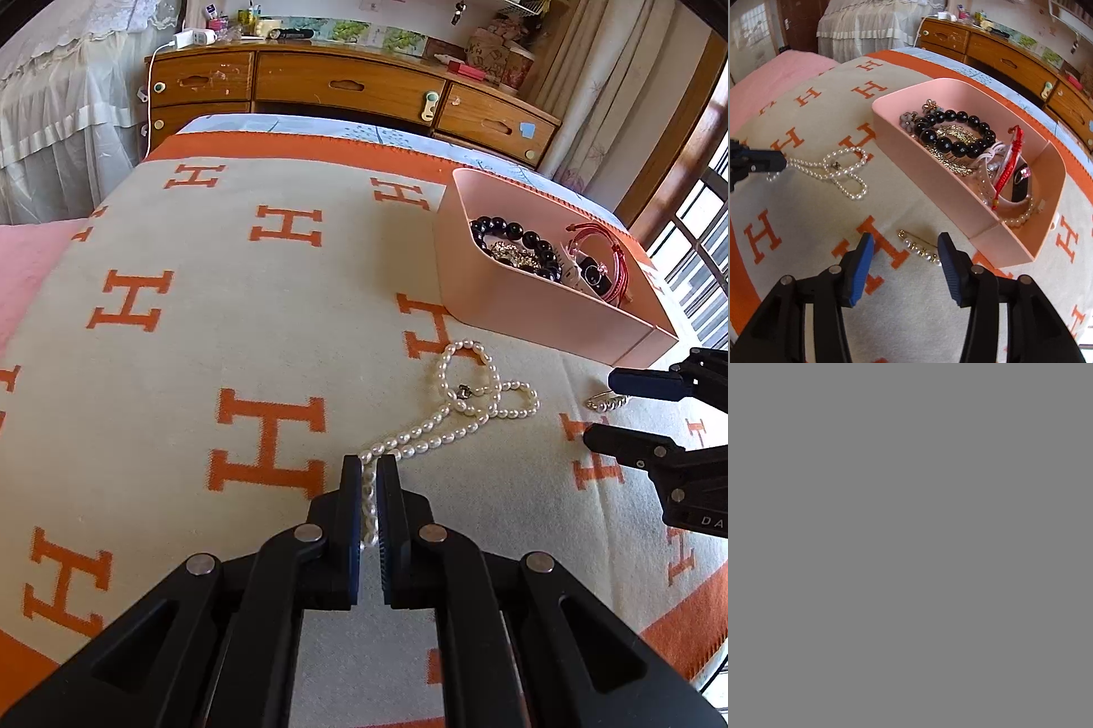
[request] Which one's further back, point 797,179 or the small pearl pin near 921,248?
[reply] Point 797,179.
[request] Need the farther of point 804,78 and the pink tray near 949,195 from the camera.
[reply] Point 804,78.
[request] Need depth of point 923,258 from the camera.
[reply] Around 12.0 cm.
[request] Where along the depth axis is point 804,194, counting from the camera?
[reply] Around 13.8 cm.
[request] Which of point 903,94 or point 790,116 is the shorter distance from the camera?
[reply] Point 903,94.
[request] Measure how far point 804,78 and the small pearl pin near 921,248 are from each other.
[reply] Around 81.3 cm.
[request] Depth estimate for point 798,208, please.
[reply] Around 13.1 cm.
